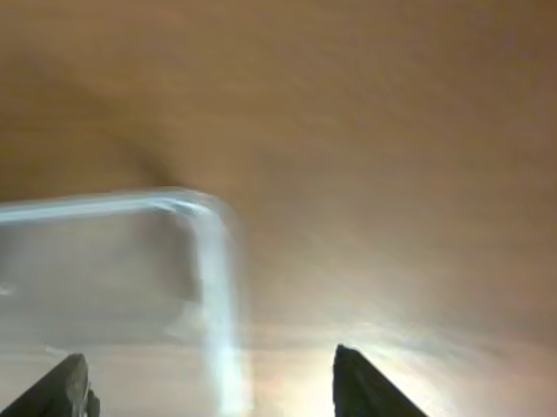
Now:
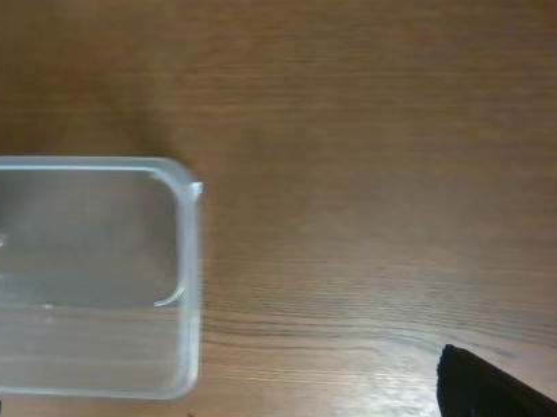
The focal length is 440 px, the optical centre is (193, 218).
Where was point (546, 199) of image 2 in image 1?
[529, 207]
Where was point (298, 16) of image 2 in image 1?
[306, 37]
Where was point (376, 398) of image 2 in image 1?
hidden
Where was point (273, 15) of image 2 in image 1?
[283, 35]
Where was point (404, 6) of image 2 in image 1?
[404, 30]
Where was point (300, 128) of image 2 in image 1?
[310, 145]
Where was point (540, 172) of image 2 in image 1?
[523, 183]
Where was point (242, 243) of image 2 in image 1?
[254, 258]
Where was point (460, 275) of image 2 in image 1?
[457, 281]
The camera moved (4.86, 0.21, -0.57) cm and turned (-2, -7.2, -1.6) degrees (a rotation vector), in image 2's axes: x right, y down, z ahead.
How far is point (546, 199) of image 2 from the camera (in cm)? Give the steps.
In image 1: (529, 207)
Lens distortion: small
With the camera's turn undone = (529, 207) rotated by (2, 7.2, 1.6) degrees = (627, 201)
Shift in x = 627 - 546 = 81 px
Pixels from centre = 627 - 193 = 434 px
Depth = (focal length * move right - pixels from centre * move ahead) / shift = (440 * 4.86 - 434 * (-0.57)) / 81 = (2138.4 - (-247.38)) / 81 = 2385.78 / 81 = 29.5 cm
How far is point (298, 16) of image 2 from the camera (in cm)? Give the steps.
In image 1: (306, 37)
Lens distortion: small
With the camera's turn undone = (306, 37) rotated by (2, 7.2, 1.6) degrees = (375, 15)
Shift in x = 375 - 298 = 77 px
Pixels from centre = 375 - 193 = 182 px
Depth = (focal length * move right - pixels from centre * move ahead) / shift = (440 * 4.86 - 182 * (-0.57)) / 77 = (2138.4 - (-103.74)) / 77 = 2242.14 / 77 = 29.1 cm
